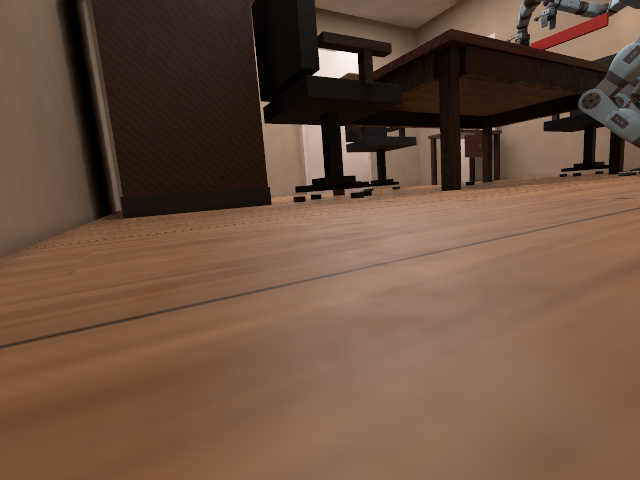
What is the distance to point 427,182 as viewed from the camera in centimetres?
652.0

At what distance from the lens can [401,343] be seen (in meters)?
0.11

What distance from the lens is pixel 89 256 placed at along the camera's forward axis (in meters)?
0.38

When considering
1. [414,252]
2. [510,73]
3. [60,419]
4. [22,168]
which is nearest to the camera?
[60,419]

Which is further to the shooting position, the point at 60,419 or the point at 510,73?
the point at 510,73

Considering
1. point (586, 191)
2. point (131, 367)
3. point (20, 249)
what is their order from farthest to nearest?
point (586, 191)
point (20, 249)
point (131, 367)

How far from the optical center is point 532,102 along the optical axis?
3068 millimetres

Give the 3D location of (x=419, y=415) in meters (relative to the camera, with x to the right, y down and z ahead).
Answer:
(0.023, 0.041, 0.078)

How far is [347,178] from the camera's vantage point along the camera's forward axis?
1815 mm

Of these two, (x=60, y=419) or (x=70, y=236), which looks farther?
(x=70, y=236)

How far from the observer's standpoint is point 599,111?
197.5 centimetres

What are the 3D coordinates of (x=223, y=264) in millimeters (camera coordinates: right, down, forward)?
(-78, 20, 272)

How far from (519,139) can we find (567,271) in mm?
5671

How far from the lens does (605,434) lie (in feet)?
0.22

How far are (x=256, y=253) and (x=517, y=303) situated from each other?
0.22 meters

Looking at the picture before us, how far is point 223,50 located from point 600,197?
4.966 feet

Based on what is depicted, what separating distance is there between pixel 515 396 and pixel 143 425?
91 mm

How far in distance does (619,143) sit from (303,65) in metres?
2.68

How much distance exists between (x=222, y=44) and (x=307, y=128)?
12.438ft

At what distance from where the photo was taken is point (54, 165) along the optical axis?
813 millimetres

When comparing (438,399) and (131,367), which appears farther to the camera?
(131,367)

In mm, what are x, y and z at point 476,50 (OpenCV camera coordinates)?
(785, -951, 1679)

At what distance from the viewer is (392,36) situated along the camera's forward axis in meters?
6.02
